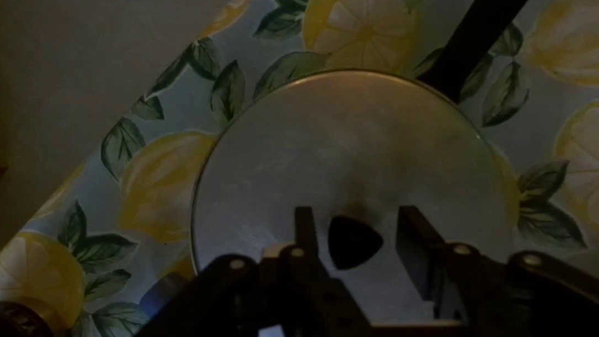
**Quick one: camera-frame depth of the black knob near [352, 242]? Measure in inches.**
6.9 inches

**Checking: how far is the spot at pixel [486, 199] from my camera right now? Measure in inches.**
7.0 inches

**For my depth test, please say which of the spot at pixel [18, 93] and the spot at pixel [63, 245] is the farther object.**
the spot at pixel [18, 93]

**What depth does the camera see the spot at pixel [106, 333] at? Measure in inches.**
10.9 inches

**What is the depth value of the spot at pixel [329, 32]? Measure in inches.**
10.5 inches

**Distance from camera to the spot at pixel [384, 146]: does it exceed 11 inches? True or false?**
false

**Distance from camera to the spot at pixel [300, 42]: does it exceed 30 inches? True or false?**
false

